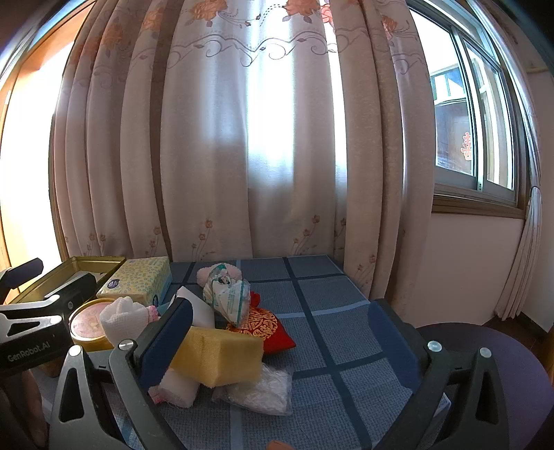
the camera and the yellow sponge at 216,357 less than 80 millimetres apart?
Nope

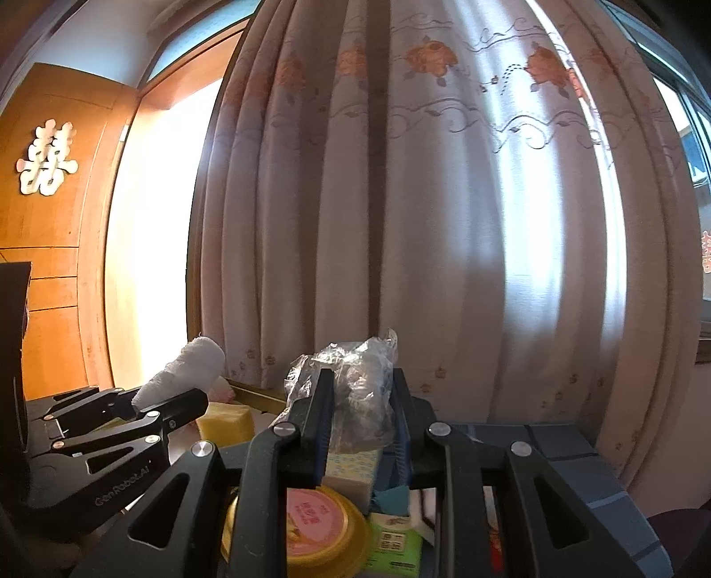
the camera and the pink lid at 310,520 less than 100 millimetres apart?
Nope

